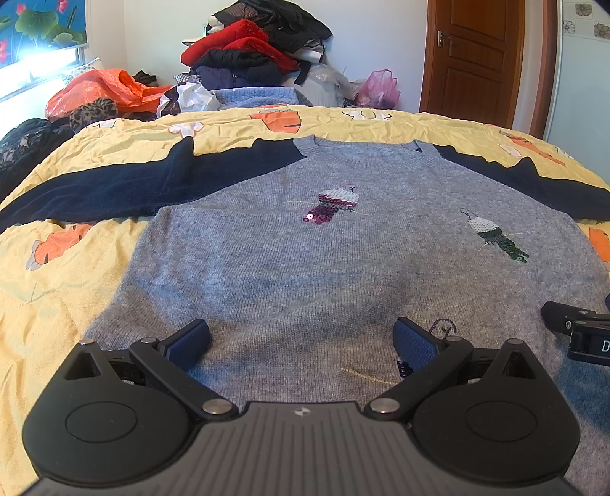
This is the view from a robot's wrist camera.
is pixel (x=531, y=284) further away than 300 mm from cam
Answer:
no
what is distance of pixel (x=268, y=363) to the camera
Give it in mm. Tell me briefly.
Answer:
128 mm.
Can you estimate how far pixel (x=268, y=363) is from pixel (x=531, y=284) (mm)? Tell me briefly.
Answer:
About 194 mm.
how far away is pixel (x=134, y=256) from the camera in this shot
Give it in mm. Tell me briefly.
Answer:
177 mm or so.
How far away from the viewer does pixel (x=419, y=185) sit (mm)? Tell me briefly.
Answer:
I'd say 277 mm.
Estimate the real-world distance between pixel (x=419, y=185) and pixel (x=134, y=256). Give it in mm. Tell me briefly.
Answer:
approx 273 mm
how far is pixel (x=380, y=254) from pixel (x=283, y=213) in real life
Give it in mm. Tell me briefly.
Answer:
~85 mm
